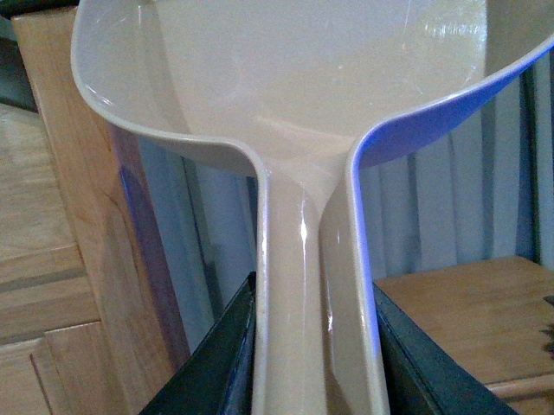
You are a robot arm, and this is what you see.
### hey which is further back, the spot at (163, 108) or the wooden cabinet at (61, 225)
The wooden cabinet at (61, 225).

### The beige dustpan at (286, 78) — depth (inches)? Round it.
8 inches.

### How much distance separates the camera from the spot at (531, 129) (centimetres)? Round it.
77 centimetres.

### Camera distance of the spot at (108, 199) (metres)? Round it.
0.31 metres.

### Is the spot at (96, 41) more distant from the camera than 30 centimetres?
No.

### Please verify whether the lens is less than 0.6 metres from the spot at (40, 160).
Yes.

